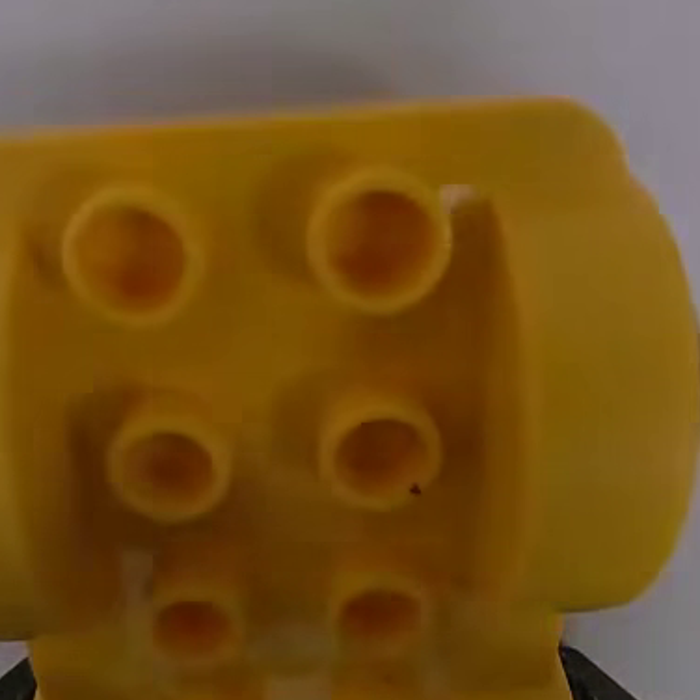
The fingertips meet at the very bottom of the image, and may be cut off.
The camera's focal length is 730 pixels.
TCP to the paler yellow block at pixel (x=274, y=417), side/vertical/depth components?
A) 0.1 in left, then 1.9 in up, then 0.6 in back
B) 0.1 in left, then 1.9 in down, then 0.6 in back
A
